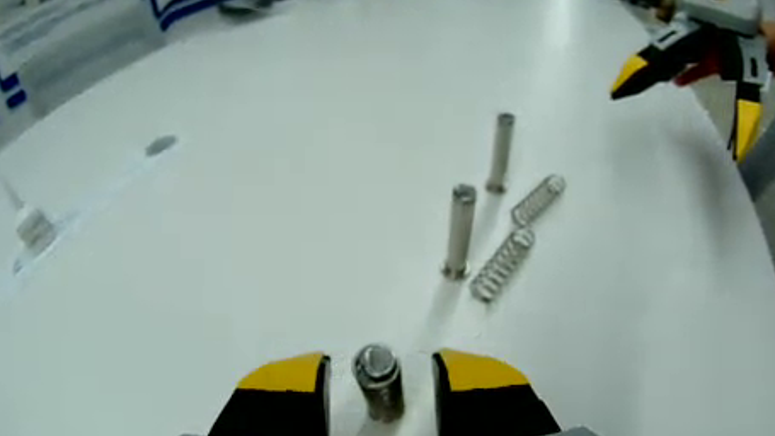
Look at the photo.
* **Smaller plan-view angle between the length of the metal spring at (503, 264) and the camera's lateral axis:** 46°
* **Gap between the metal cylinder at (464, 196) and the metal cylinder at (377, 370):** 7.7 centimetres
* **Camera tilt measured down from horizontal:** 43°
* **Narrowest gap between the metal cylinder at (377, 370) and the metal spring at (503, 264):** 7.2 centimetres
